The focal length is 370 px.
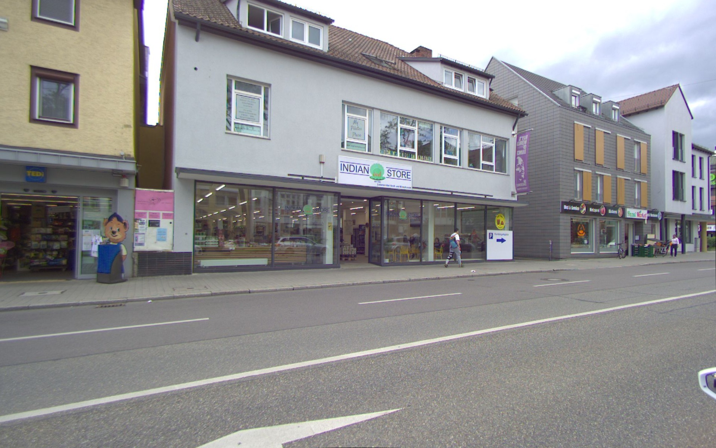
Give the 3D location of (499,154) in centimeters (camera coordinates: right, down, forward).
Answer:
(786, -395, 2086)

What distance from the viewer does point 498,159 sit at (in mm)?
20745

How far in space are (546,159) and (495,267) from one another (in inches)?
450

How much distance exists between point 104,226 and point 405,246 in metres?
11.9

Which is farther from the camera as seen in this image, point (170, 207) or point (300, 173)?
point (300, 173)

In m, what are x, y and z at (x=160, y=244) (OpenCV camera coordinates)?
(-6.31, 0.53, 11.58)

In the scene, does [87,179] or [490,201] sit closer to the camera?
[87,179]

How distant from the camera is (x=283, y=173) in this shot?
1362 centimetres

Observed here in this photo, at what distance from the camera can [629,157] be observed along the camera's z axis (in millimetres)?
26772

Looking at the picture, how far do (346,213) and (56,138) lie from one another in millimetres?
16692

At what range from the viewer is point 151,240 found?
452 inches

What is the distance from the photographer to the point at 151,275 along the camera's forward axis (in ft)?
36.7

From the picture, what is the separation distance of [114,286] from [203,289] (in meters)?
2.31

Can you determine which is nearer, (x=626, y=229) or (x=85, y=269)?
(x=85, y=269)

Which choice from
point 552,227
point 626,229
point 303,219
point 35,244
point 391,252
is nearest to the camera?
point 35,244

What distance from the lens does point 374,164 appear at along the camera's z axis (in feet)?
47.7

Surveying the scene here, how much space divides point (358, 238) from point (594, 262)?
1503 cm

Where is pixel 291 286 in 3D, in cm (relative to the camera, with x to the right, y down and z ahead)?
(-193, 160, 1019)

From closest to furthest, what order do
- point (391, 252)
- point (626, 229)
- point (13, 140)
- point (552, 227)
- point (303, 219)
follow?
point (13, 140)
point (391, 252)
point (552, 227)
point (626, 229)
point (303, 219)

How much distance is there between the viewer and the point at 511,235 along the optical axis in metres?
24.9

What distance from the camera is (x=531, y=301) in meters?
7.72

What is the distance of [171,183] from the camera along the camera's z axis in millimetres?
11769

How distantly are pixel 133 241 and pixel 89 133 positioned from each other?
3231 millimetres
